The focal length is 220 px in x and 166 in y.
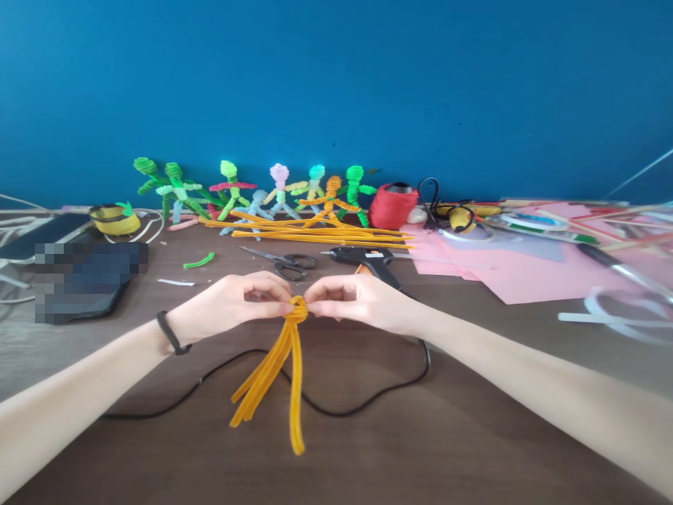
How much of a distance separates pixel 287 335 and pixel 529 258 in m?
0.391

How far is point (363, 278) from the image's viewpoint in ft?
0.726

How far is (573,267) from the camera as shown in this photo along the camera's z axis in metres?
0.394

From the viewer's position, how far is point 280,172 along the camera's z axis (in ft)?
1.183

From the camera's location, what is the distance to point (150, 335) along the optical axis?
0.143 m

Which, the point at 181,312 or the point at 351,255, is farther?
the point at 351,255

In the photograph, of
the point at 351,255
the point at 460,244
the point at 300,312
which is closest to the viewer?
the point at 300,312

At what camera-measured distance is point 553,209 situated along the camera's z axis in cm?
50.9

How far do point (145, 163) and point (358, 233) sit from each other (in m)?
0.379

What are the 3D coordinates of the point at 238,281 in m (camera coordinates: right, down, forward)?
(-0.091, 0.037, 0.194)

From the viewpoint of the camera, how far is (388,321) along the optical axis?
0.664 feet

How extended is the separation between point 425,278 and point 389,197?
17.3 cm

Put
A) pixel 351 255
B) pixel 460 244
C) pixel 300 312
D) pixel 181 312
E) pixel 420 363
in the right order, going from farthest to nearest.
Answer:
pixel 460 244
pixel 351 255
pixel 420 363
pixel 300 312
pixel 181 312

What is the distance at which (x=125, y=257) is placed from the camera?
0.265 meters

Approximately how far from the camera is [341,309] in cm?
20.5

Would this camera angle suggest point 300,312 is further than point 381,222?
No

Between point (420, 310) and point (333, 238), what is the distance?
215 millimetres

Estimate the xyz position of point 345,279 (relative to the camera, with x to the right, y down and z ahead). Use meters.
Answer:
(0.007, 0.035, 0.221)

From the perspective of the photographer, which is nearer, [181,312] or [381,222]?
[181,312]

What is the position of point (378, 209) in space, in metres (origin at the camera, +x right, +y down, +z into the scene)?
(0.069, -0.099, 0.409)

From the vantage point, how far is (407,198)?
15.15 inches

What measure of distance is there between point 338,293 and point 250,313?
0.101m

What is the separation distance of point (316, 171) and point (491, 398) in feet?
1.388
